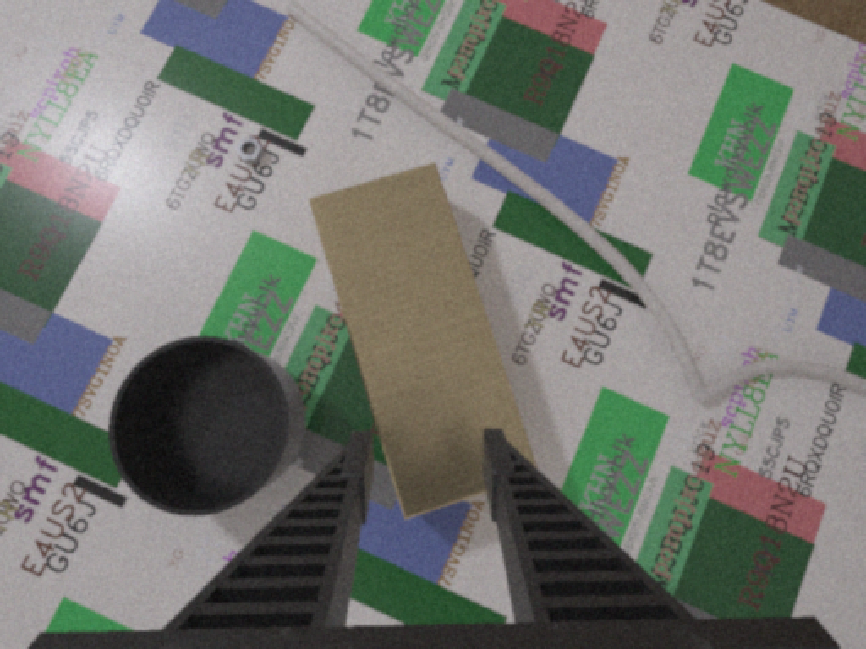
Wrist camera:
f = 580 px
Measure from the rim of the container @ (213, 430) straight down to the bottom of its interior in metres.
0.029
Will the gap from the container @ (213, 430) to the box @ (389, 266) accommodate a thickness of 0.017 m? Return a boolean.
true
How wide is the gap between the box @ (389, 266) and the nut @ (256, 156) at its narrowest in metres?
0.038
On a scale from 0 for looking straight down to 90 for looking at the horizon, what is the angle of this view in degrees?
8
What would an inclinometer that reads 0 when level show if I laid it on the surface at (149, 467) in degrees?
88
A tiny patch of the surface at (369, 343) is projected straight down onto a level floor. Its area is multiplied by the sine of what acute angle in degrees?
90
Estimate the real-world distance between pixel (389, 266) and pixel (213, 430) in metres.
0.095
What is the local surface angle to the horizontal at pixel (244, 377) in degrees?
0
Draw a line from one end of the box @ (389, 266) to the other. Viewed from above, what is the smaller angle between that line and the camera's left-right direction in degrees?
72
